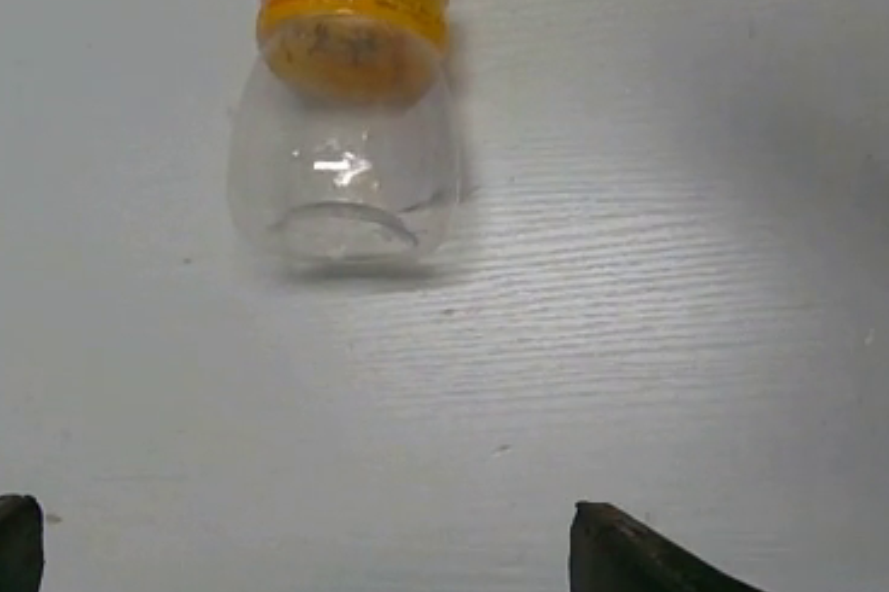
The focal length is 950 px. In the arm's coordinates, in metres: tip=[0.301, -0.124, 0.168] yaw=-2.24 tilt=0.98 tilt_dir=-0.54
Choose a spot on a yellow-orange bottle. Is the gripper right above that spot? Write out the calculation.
Yellow-orange bottle: pixel (344, 151)
Going straight down, the gripper lands at: (418, 507)
Offset right in the image ≈ -0.015 m
Offset up in the image ≈ 0.103 m
Image right, in the arm's axes = (cos(yaw), sin(yaw)) = (cos(-2.24), sin(-2.24)) = (-0.620, -0.784)
Image up, in the arm's axes = (-sin(yaw), cos(yaw)) = (0.784, -0.620)
Move = offset right * image right + offset up * image up = -0.015 * (-0.620, -0.784) + 0.103 * (0.784, -0.620) = (0.090, -0.052) m
New position = tip + move = (0.301, -0.124) + (0.090, -0.052) = (0.391, -0.176) m
Distance to move = sqrt(0.090^2 + (-0.052)^2) = 0.104 m
Lined up (within 0.02 m)? 0.104 >= 0.02, so no
